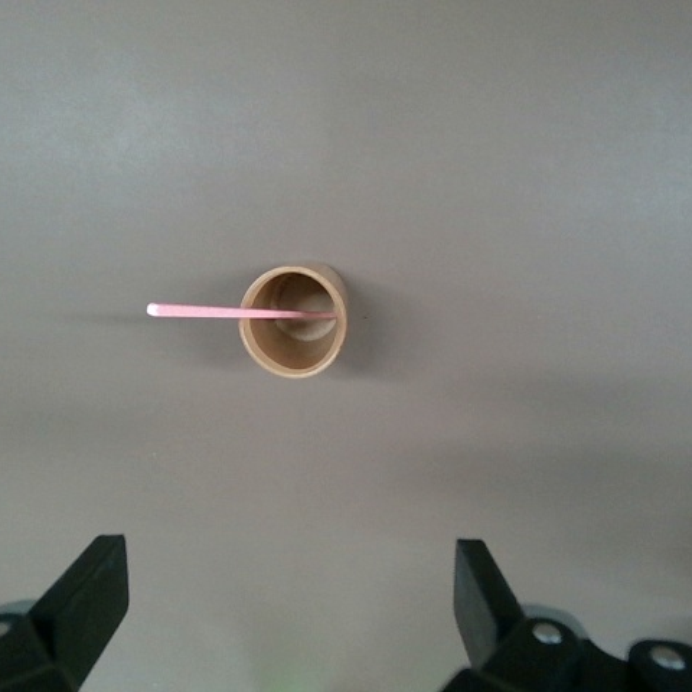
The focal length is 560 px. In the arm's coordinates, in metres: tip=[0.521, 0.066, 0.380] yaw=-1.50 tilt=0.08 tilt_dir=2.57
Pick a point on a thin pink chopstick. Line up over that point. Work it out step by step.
Thin pink chopstick: pixel (159, 310)
Where the gripper would land: (337, 338)
Gap right in the image: about -0.119 m
Gap up in the image: about 0.047 m
Image right, in the arm's axes = (cos(yaw), sin(yaw)) = (cos(-1.50), sin(-1.50)) = (0.071, -0.997)
Image up, in the arm's axes = (-sin(yaw), cos(yaw)) = (0.997, 0.071)
Move = gap right * image right + gap up * image up = -0.119 * (0.071, -0.997) + 0.047 * (0.997, 0.071) = (0.038, 0.122) m
Target = tip + move = (0.521, 0.066) + (0.038, 0.122) = (0.559, 0.188) m
Length of the move = sqrt(0.038^2 + 0.122^2) = 0.128 m
Lined up before the move (within 0.02 m)? 0.128 >= 0.02, so no
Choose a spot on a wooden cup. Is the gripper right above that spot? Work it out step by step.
Wooden cup: pixel (296, 349)
Where the gripper would land: (337, 338)
Gap right in the image: about -0.035 m
Gap up in the image: about -0.003 m
Image right, in the arm's axes = (cos(yaw), sin(yaw)) = (cos(-1.50), sin(-1.50)) = (0.071, -0.997)
Image up, in the arm's axes = (-sin(yaw), cos(yaw)) = (0.997, 0.071)
Move = gap right * image right + gap up * image up = -0.035 * (0.071, -0.997) + (-0.003) * (0.997, 0.071) = (-0.005, 0.035) m
Target = tip + move = (0.521, 0.066) + (-0.005, 0.035) = (0.516, 0.101) m
Length of the move = sqrt((-0.005)^2 + 0.035^2) = 0.035 m
Lined up (within 0.02 m)? 0.035 >= 0.02, so no
